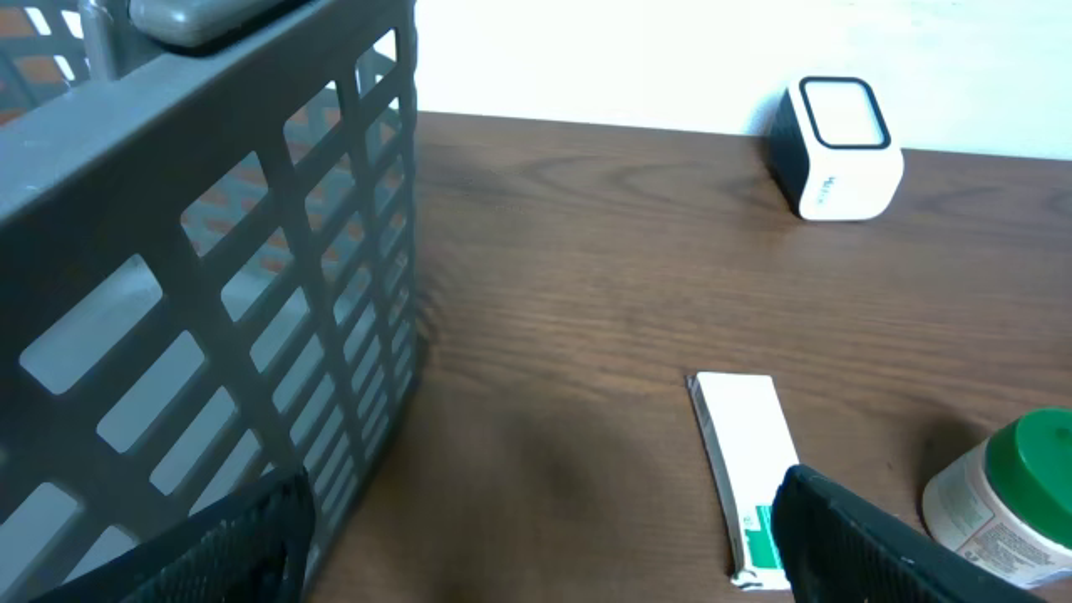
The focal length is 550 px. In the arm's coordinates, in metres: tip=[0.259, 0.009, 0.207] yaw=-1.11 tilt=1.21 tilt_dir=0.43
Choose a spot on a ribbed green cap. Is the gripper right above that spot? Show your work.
Ribbed green cap: at (1029, 449)
Where the gripper would land: below the picture
Offset right in the picture ≈ 0.243 m
Offset up in the picture ≈ 0.084 m
Picture right, in the arm's axes = (cos(yaw), sin(yaw)) = (cos(-1.11), sin(-1.11)) = (0.445, -0.896)
Picture up, in the arm's axes = (-sin(yaw), cos(yaw)) = (0.896, 0.445)
Move = offset right × picture right + offset up × picture up = 0.243 × (0.445, -0.896) + 0.084 × (0.896, 0.445) = (0.183, -0.180) m
Goal = tip + move = (0.259, 0.009) + (0.183, -0.180) = (0.442, -0.171) m
Distance to move = √(0.183² + (-0.180)²) = 0.257 m
Lined up (within 0.02 m)? 0.257 ≥ 0.02, so no
